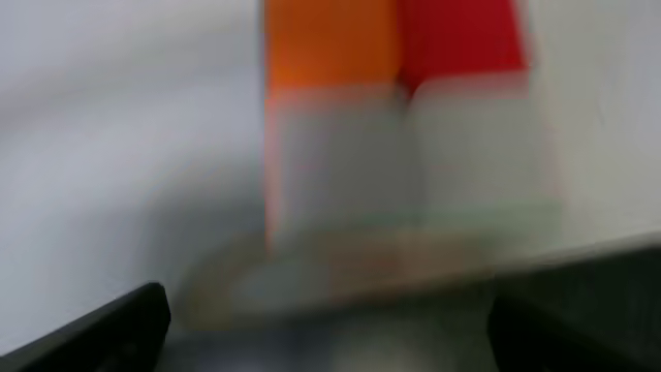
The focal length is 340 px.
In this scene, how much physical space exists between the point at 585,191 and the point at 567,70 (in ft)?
0.152

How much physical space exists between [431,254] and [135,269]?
9.9cm

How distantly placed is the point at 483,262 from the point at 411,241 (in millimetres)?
26

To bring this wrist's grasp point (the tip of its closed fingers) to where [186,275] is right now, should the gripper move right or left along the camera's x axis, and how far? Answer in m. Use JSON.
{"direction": "left", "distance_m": 0.048}

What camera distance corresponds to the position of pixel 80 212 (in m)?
0.113

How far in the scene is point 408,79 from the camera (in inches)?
4.93

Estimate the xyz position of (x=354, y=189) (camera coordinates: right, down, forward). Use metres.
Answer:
(0.009, 0.000, 0.118)

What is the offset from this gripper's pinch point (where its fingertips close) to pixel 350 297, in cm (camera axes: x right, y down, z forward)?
(0.7, 0.6, 1.4)

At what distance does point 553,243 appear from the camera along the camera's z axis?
0.117 meters

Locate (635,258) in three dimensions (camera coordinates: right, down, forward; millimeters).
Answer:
(107, 24, 117)

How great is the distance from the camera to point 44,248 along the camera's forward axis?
0.111m

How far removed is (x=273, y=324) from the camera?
0.366 feet

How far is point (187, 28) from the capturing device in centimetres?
12.4

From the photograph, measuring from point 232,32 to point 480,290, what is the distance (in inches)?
5.03

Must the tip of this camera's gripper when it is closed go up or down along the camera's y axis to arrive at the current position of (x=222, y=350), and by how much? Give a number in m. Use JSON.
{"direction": "down", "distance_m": 0.022}

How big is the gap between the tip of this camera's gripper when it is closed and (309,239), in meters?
0.022

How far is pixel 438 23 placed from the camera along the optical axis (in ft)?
0.423

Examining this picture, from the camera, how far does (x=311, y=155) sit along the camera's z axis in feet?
0.389

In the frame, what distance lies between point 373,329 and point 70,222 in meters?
0.107

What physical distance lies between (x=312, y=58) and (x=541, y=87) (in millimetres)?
86

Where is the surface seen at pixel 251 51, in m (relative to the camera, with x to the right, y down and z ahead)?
(-0.028, -0.051, 0.124)

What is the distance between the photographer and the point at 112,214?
0.113 meters
